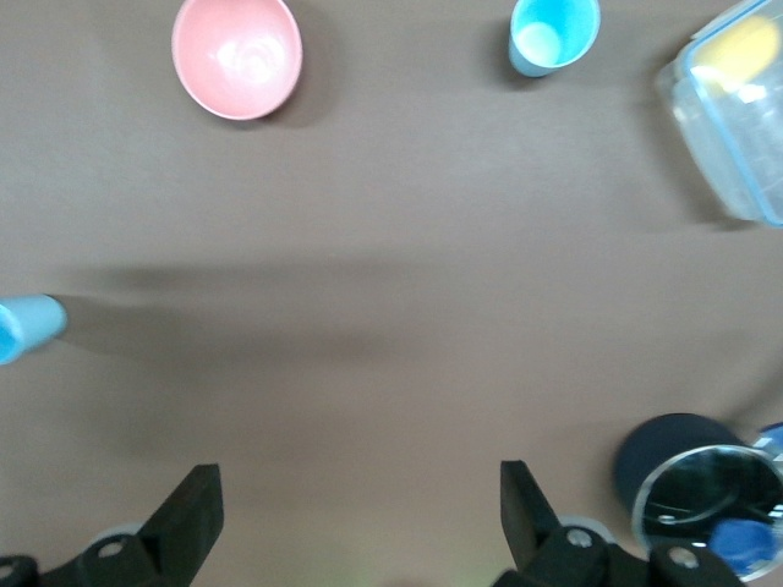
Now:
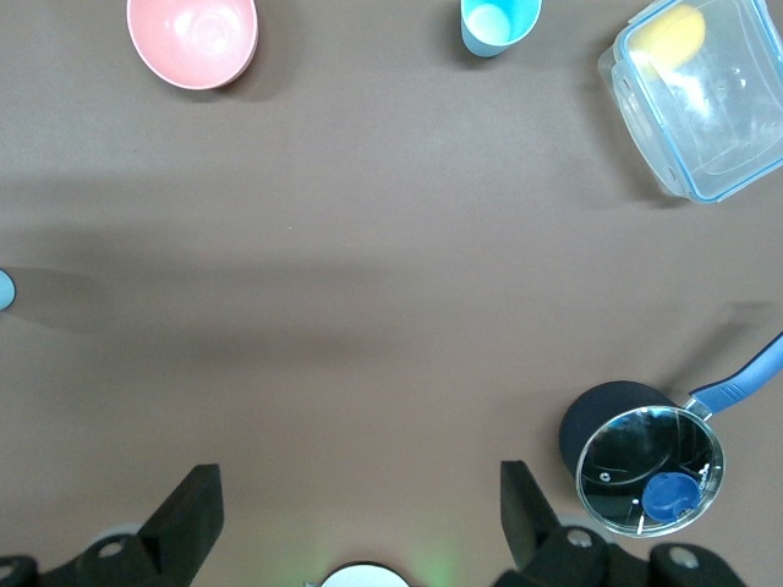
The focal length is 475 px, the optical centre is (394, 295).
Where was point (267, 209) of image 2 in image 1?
[309, 236]
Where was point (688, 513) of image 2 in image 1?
[761, 563]
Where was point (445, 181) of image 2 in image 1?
[492, 206]
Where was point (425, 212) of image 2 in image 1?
[471, 237]
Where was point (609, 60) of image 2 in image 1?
[669, 76]
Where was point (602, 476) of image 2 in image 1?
[665, 516]
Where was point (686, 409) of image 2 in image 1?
[756, 447]
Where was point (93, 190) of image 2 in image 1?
[139, 219]
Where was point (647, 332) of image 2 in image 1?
[710, 361]
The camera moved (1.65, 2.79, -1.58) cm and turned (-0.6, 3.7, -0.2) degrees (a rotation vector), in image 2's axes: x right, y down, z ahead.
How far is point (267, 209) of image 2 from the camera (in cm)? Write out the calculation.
Match in image 1: (309, 236)
Lens distortion: small
Corrected for the turn = (309, 236) rotated by (0.6, -3.7, 0.2) degrees = (277, 230)
Parallax in y = 230 - 209 = 21 px
Pixels from centre = 230 - 295 = -65 px
Depth = (focal length * move down - pixels from centre * move ahead) / parallax = (475 * 2.79 - (-65) * (-1.58)) / 21 = (1325.25 - 102.7) / 21 = 1222.55 / 21 = 58.2 cm
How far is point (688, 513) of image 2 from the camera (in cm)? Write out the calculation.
Match in image 1: (761, 563)
Lens distortion: small
Corrected for the turn = (761, 563) rotated by (0.6, -3.7, 0.2) degrees = (712, 546)
Parallax in y = 546 - 513 = 33 px
Pixels from centre = 546 - 295 = 251 px
Depth = (focal length * move down - pixels from centre * move ahead) / parallax = (475 * 2.79 - 251 * (-1.58)) / 33 = (1325.25 - (-396.58)) / 33 = 1721.83 / 33 = 52.2 cm
